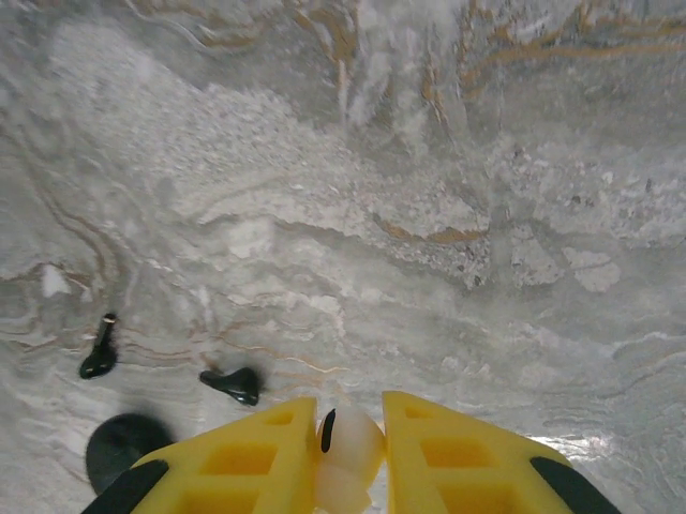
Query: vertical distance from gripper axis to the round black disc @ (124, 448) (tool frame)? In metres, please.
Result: Down 0.091 meters
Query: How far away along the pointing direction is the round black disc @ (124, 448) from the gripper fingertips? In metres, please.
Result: 0.068 meters
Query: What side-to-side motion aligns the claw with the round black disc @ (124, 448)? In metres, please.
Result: Left 0.103 meters
